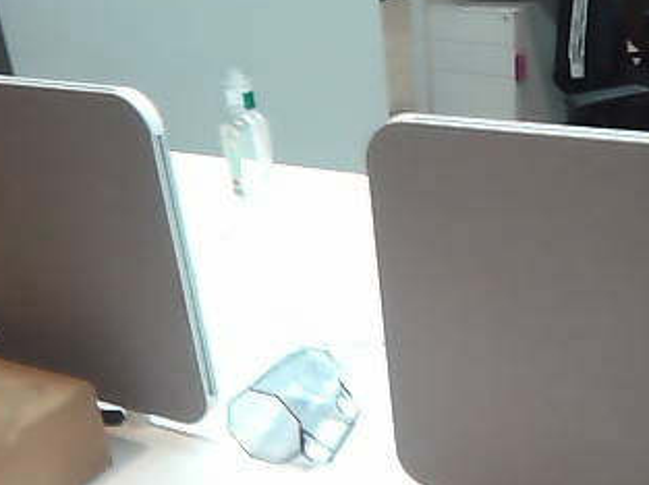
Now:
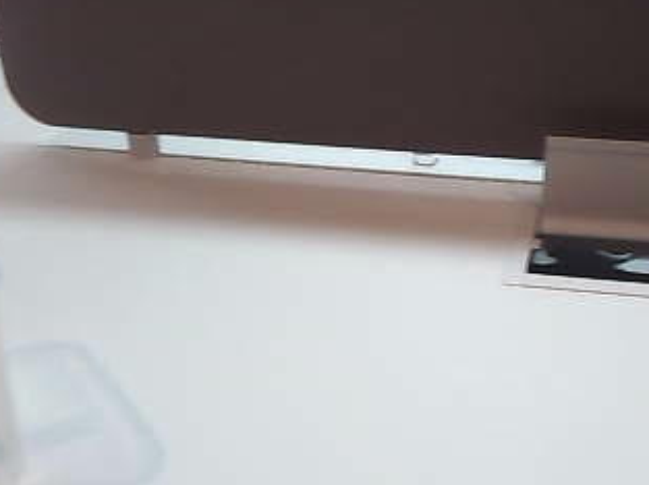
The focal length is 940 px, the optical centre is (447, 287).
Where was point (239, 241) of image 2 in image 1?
out of view
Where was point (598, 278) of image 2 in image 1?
out of view
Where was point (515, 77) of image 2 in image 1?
out of view
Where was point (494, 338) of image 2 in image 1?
out of view
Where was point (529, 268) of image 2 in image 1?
out of view
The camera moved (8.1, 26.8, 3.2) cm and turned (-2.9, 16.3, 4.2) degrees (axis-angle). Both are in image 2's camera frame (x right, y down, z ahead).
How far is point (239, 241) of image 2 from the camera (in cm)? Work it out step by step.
In image 1: out of view, so can't triangulate
Estimated depth ≈ 61.5 cm
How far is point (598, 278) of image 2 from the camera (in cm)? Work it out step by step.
In image 1: out of view, so can't triangulate
Estimated depth ≈ 57.5 cm
